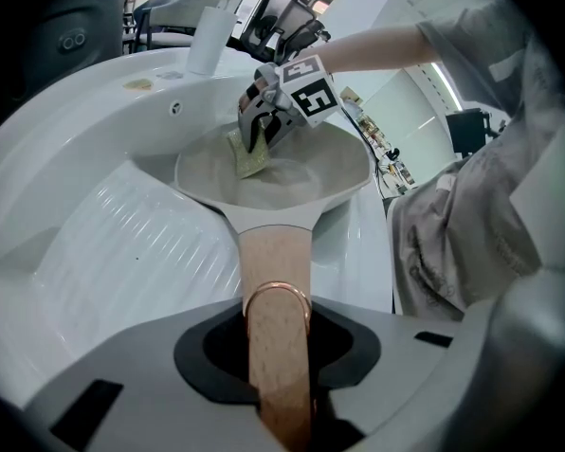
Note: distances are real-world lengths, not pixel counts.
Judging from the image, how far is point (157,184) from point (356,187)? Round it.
Around 8 inches
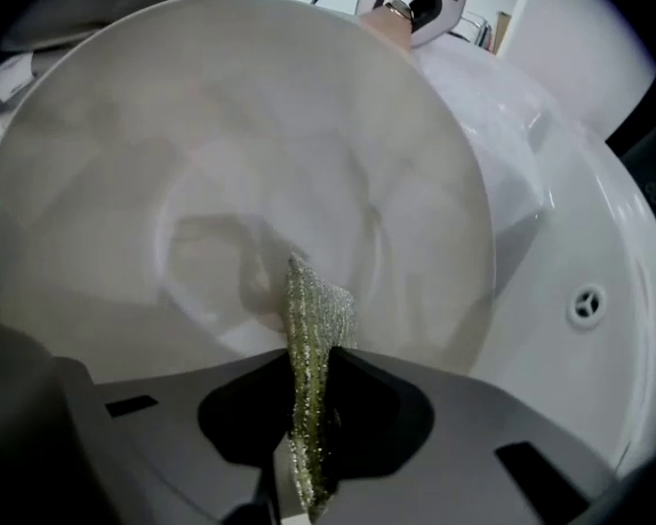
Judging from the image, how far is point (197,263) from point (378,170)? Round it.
Around 6 inches
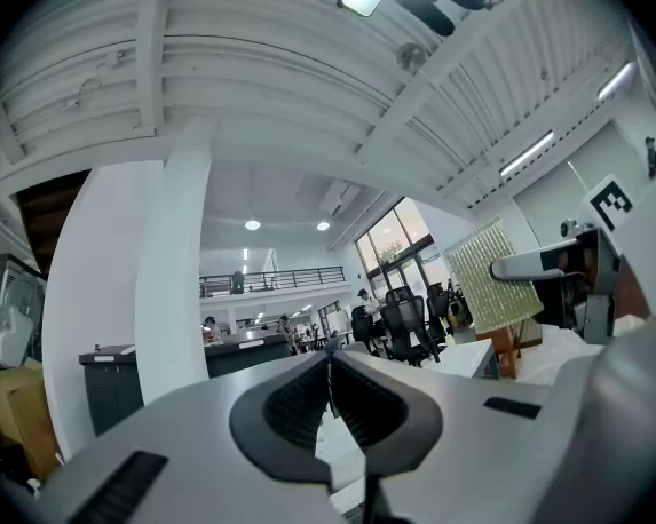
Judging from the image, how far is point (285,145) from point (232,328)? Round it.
Around 221 inches
